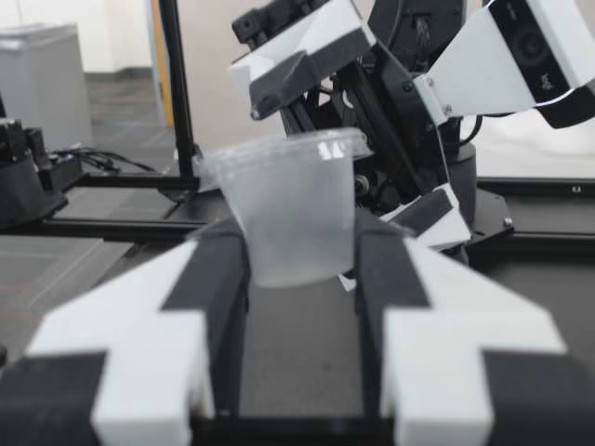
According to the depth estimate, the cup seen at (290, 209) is 11 centimeters from the camera.
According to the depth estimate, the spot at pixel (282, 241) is 11 centimeters from the camera.
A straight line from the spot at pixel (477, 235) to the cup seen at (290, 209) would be 53 centimeters long.
